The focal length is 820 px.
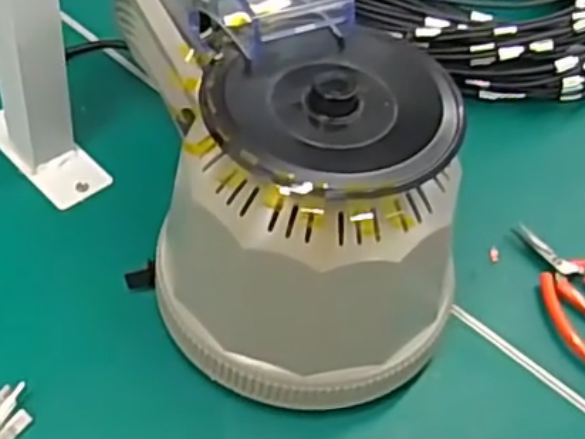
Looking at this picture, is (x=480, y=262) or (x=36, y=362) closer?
(x=36, y=362)

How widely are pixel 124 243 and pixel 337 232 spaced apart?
17.4cm

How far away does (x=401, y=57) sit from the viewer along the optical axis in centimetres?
39.2

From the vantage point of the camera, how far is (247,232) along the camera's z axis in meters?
0.358

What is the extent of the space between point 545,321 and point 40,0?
333 millimetres

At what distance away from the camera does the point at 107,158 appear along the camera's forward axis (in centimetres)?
52.3

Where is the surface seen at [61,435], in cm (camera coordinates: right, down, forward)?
(-11.2, 10.4, 40.3)

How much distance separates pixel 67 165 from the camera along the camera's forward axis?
0.514m

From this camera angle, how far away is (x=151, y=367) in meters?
0.426

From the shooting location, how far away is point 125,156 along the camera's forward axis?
523mm

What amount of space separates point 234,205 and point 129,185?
0.168m

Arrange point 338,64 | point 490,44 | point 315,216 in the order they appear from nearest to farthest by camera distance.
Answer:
point 315,216 → point 338,64 → point 490,44

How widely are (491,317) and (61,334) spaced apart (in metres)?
0.244

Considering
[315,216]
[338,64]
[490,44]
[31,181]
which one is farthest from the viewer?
[490,44]

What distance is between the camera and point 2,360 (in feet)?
1.389

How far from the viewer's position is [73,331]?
438 millimetres

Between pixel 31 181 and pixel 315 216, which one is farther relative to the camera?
pixel 31 181

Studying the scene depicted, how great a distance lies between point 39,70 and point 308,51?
163mm

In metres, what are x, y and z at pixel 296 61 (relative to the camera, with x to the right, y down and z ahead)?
(0.002, -0.076, 0.386)

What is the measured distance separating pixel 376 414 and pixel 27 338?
0.186 m

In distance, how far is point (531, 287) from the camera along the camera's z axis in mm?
493

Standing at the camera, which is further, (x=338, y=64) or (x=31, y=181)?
(x=31, y=181)

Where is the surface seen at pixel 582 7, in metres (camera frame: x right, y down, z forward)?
(0.211, -0.154, 0.585)
